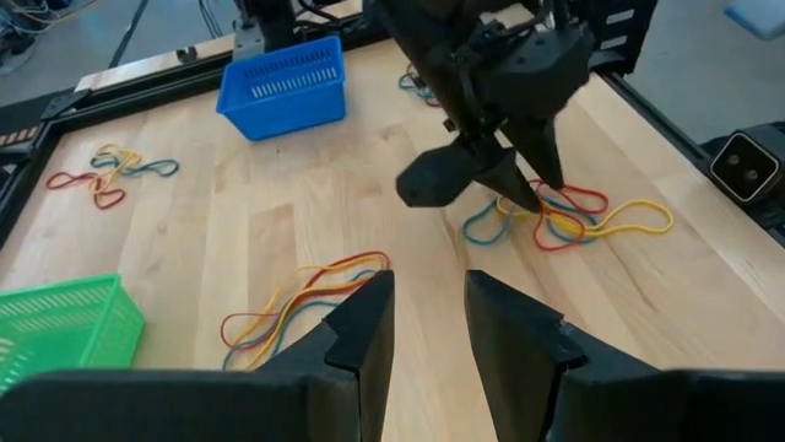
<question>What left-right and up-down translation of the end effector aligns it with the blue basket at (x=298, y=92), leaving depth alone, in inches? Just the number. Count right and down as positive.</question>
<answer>(-4.7, -1.7)</answer>
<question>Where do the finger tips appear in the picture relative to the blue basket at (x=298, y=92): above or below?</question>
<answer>below</answer>
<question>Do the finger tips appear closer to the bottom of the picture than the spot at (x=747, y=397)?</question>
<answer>no</answer>
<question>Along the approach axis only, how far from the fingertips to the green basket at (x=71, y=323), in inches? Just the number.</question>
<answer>8.1</answer>
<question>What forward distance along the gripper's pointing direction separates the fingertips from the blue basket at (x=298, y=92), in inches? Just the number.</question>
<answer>14.6</answer>
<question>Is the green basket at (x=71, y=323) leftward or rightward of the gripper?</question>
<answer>left</answer>
